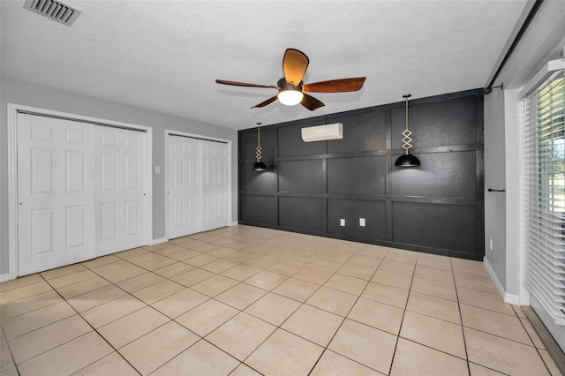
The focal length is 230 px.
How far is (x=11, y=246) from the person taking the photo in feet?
9.69

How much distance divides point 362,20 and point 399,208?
3.05m

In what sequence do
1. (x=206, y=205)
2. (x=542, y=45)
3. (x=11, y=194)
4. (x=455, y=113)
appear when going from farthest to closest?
(x=206, y=205) → (x=455, y=113) → (x=11, y=194) → (x=542, y=45)

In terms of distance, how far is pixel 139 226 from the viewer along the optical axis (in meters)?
4.31

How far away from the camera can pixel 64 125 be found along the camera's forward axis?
340 cm

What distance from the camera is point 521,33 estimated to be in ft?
6.23

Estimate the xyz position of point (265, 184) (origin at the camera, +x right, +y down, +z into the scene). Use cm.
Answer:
(-43, -10, 578)

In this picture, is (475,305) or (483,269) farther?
(483,269)

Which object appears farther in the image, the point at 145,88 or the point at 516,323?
the point at 145,88

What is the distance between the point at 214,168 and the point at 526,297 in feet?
18.1

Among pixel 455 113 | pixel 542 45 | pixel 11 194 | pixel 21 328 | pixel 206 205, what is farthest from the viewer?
pixel 206 205

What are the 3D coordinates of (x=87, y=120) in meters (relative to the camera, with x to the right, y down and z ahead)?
(-3.04, -1.05, 3.60)

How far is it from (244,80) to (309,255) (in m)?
2.79

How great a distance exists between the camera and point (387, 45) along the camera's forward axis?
2279 mm

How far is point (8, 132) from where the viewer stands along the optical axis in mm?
2916

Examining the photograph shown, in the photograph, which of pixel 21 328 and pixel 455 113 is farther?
pixel 455 113

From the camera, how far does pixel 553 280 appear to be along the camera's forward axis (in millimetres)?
1736

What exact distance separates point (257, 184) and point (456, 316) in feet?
15.1

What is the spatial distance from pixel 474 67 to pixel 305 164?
310cm

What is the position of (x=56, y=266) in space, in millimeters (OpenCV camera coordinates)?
(-3265, 1126, 3330)

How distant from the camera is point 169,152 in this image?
4680 mm

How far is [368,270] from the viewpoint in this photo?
10.3ft

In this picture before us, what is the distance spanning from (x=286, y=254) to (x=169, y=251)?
6.69ft
